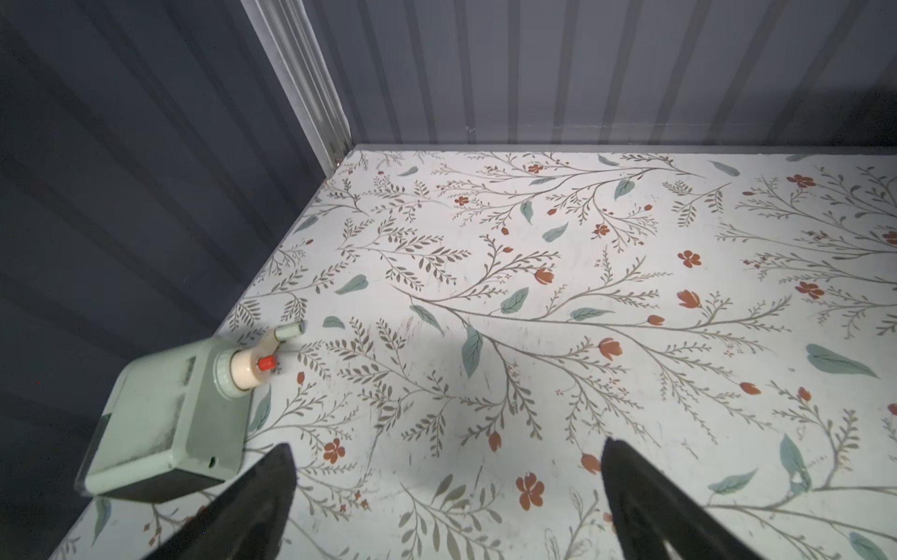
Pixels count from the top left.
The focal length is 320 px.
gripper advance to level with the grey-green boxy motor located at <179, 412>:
2.9 inches
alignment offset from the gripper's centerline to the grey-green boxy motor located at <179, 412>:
6.2 inches left / 2.3 inches down
